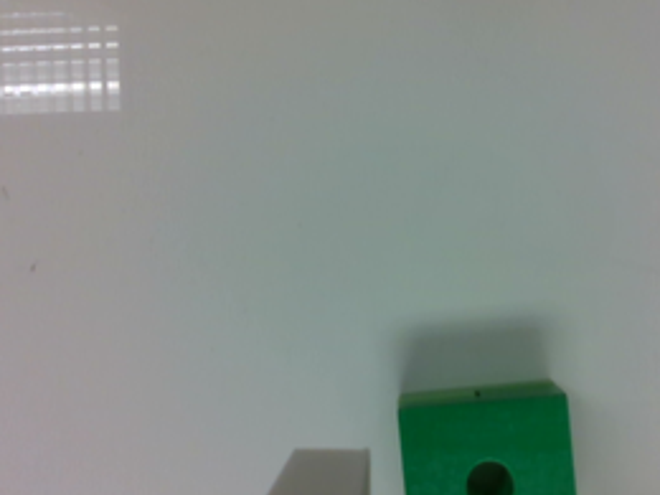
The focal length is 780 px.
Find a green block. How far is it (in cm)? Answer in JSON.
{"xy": [488, 470], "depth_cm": 29.2}
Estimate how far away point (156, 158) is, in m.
0.30
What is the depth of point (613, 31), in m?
0.29
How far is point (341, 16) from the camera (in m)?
0.29
